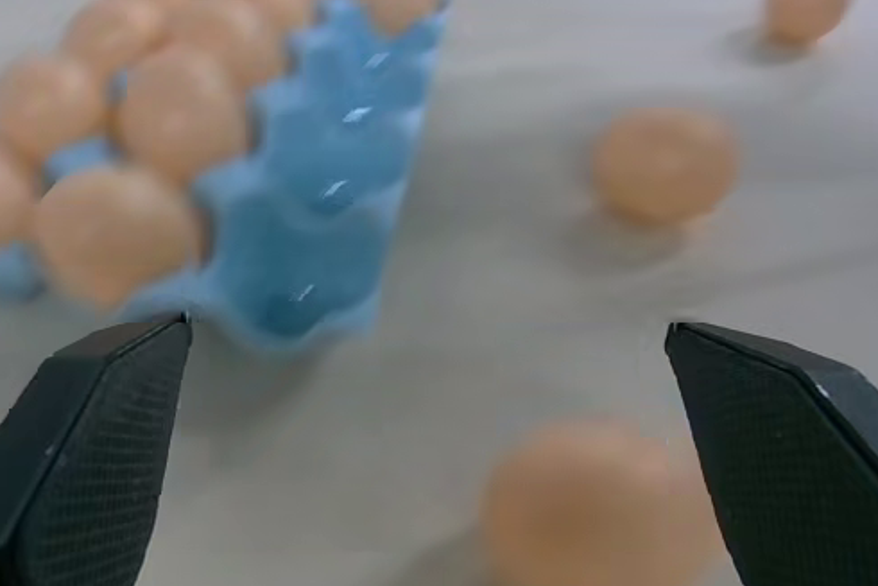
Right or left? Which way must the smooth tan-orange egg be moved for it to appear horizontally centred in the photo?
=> Left
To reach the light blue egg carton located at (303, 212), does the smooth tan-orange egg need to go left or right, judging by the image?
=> Left
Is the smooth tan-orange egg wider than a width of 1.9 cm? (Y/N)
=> Y
